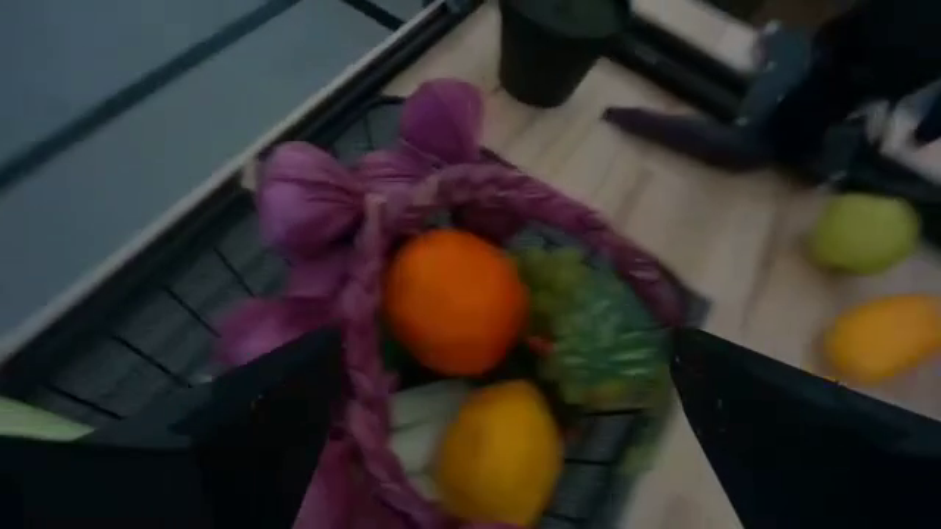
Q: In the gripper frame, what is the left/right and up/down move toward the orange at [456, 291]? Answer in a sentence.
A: The gripper should go 1.8 cm left and 2.5 cm down.
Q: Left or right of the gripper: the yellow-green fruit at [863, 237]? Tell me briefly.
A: Right, no doubt.
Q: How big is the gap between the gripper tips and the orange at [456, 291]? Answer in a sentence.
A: I estimate 10.0 cm.
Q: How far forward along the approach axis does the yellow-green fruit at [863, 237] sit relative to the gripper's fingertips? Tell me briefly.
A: Around 29.6 cm forward.
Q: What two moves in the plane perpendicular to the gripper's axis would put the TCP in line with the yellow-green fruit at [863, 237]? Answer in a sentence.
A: Move 32.5 cm right and 5.8 cm down.
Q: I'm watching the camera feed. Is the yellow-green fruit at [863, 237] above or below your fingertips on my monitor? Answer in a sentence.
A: In the photo, the yellow-green fruit at [863, 237] is above the fingertips.
